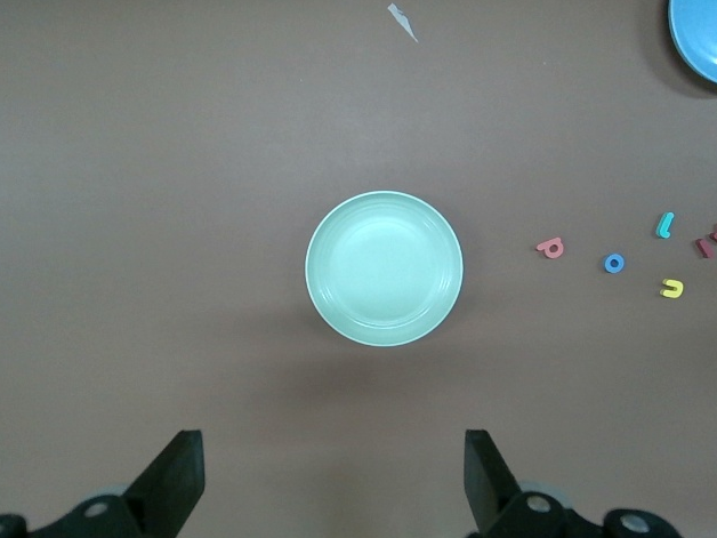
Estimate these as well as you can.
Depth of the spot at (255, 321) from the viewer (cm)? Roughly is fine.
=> 59 centimetres.
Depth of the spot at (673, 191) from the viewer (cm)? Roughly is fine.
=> 56 centimetres.
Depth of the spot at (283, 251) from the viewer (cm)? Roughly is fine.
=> 58 centimetres.
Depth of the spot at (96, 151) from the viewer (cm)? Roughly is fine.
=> 56 centimetres.
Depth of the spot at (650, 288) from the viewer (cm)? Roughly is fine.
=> 58 centimetres.
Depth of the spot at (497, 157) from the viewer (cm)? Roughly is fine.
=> 56 centimetres.
